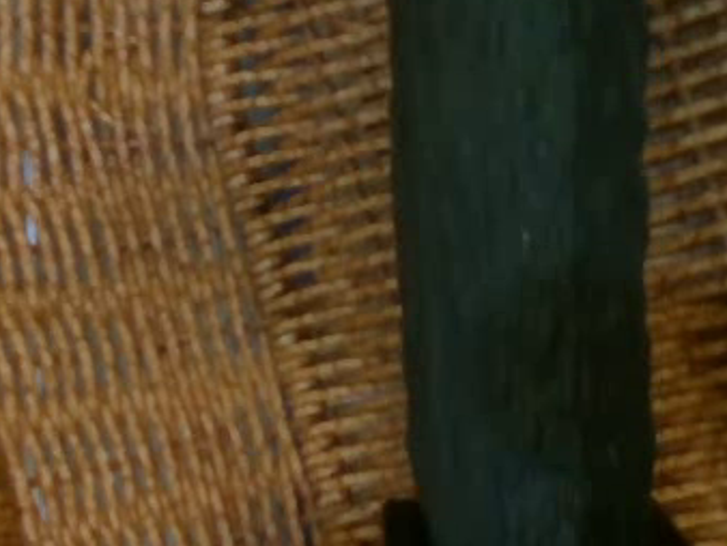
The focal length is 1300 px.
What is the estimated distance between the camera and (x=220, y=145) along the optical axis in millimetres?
260

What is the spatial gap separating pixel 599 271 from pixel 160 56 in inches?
5.47

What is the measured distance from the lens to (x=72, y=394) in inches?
9.50

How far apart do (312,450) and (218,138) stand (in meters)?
0.065

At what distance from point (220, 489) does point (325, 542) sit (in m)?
0.023

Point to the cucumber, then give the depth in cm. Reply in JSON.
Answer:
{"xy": [517, 261], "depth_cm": 14.3}

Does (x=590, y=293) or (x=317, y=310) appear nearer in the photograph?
(x=590, y=293)

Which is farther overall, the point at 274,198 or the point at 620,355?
the point at 274,198

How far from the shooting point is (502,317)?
144 mm

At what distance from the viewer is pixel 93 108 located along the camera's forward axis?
252 millimetres

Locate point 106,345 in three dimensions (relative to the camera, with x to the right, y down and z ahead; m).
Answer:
(-0.049, 0.014, 0.246)

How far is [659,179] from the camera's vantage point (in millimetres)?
235

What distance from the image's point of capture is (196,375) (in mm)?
251

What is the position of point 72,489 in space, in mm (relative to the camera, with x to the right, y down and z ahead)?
(-54, 40, 238)

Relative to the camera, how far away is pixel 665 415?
0.235m

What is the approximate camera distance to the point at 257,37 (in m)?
0.261

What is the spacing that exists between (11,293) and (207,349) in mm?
39

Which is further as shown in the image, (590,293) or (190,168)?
(190,168)
